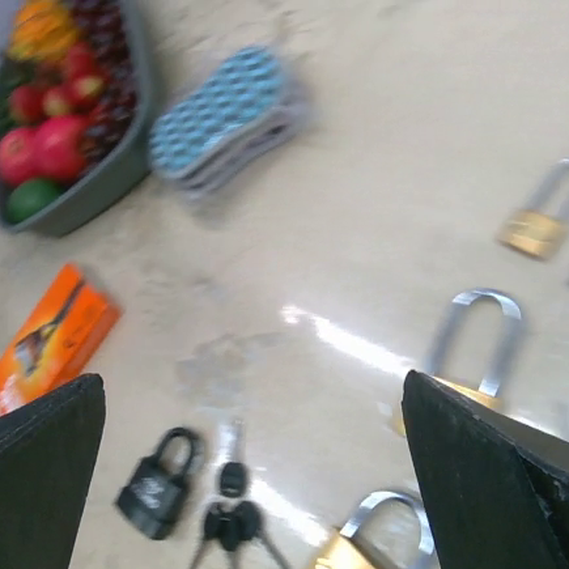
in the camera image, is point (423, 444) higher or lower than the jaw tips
Point (423, 444) is lower in the camera image.
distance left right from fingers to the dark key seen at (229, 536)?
0.8 in left, more or less.
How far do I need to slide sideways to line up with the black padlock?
Looks like 3.4 in left.
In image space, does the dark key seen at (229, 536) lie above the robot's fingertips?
No.
